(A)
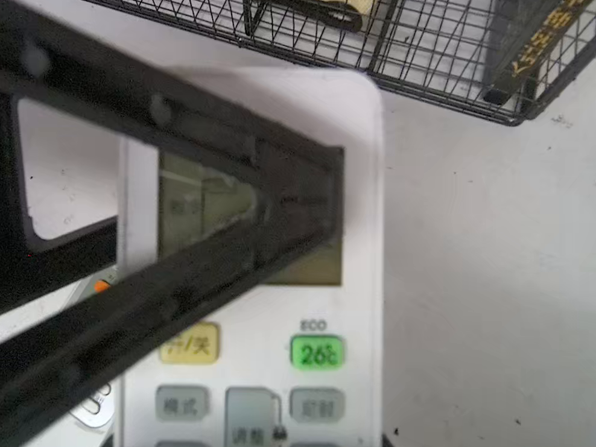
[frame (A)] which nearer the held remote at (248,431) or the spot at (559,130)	held remote at (248,431)
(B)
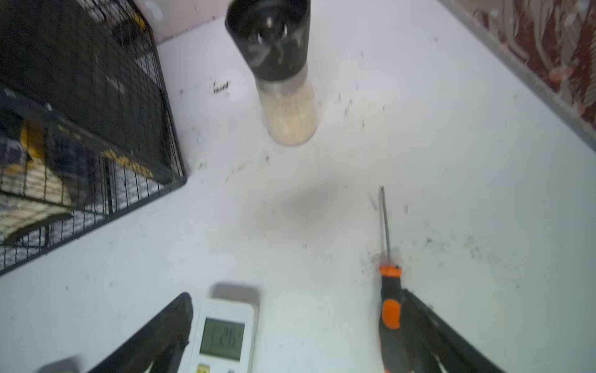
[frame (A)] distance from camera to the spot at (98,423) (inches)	7
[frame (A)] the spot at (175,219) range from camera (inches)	3
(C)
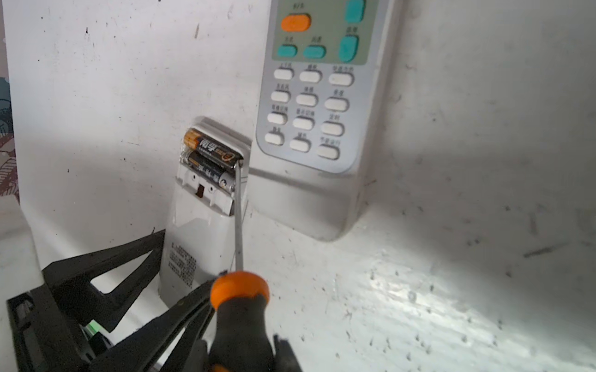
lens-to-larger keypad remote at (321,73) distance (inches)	5
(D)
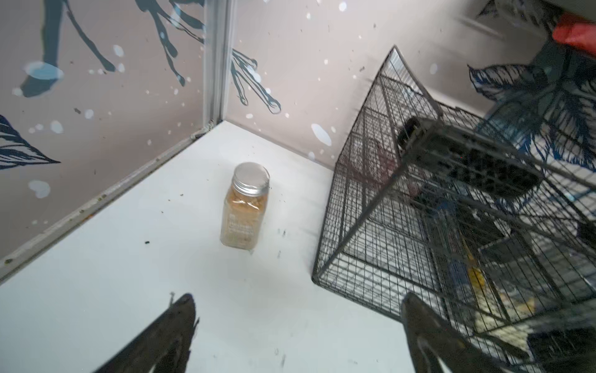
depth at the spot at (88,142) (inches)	11
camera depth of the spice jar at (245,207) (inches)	10
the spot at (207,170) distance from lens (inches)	15
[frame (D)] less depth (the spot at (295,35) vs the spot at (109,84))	spot at (109,84)
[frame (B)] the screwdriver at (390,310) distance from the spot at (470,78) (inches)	10
